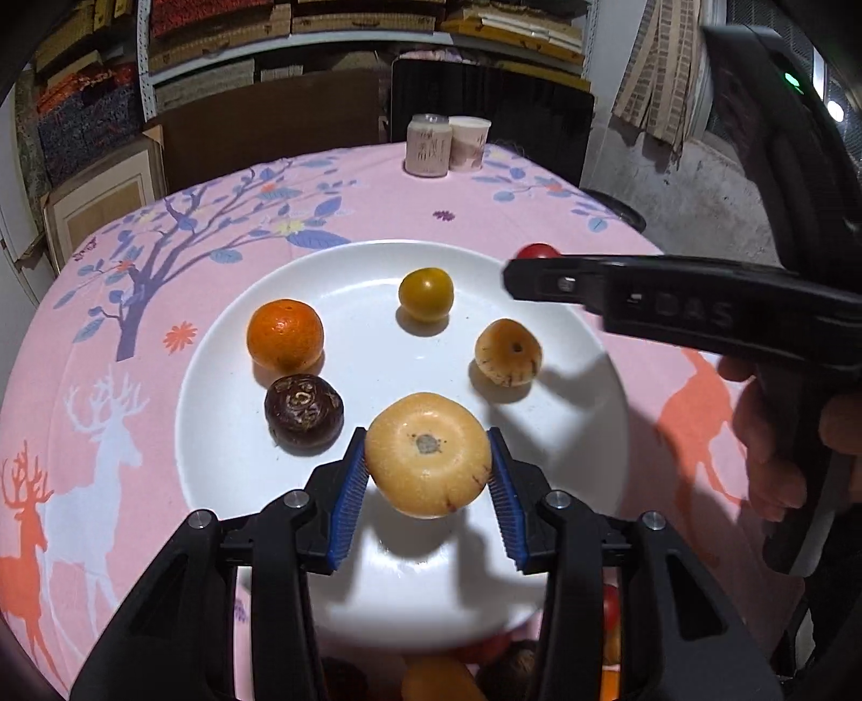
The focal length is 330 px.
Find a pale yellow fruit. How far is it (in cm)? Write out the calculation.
Position in the image: (426, 446)
Edges: (377, 485), (480, 424)
Span in the image = sqrt((480 - 377)^2 + (485 - 424)^2) = 120 px
Actual span: about 3.9 cm
Distance from the camera = focal length * actual span / span in the image = 330 * 3.9 / 120 = 10.7 cm
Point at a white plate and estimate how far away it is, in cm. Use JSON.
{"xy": [414, 583], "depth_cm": 12.8}
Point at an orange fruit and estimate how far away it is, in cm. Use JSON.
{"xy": [285, 332], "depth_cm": 16.9}
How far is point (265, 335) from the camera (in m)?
0.166
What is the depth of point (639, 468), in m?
0.179
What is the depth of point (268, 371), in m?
0.193
